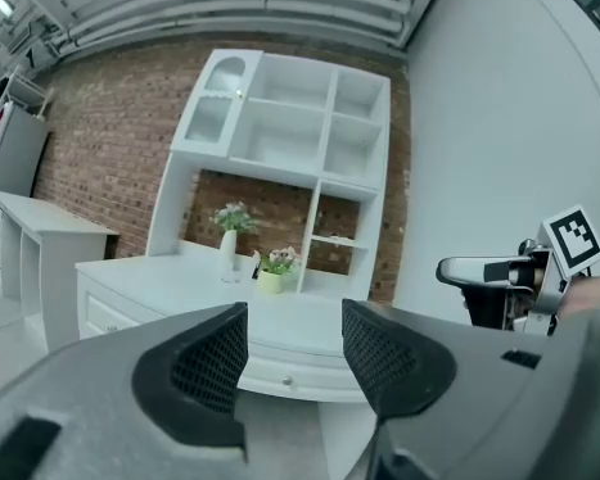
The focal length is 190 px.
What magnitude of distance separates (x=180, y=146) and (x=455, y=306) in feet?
4.366

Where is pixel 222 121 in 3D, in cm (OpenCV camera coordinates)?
(-34.8, -52.5, 72.6)

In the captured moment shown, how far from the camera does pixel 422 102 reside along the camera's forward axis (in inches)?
36.92

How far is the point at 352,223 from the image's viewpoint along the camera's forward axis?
3.550 ft

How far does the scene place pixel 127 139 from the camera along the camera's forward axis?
0.987 m

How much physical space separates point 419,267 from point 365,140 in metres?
0.724

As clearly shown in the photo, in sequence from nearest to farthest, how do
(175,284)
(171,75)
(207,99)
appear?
(175,284) < (207,99) < (171,75)

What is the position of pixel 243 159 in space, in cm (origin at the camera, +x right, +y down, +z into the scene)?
(-23.9, -33.5, 74.7)

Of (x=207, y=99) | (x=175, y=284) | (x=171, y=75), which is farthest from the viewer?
(x=171, y=75)

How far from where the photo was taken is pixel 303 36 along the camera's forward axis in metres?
1.013

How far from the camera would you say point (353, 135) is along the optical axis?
89.5 cm

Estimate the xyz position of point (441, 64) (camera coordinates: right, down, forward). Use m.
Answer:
(0.843, -0.962, 0.693)

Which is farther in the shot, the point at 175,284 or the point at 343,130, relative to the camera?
the point at 343,130

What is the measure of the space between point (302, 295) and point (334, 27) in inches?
69.09

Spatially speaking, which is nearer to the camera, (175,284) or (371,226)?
(175,284)

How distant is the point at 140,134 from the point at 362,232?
1.591 metres

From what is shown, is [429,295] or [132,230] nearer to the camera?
[429,295]

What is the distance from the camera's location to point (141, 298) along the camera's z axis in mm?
416

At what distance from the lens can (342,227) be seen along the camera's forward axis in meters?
1.080

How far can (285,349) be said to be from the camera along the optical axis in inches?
16.90

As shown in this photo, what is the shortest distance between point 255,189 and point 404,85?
134.8 centimetres

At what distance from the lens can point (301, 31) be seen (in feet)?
3.297

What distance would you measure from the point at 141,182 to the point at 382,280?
162.6 centimetres
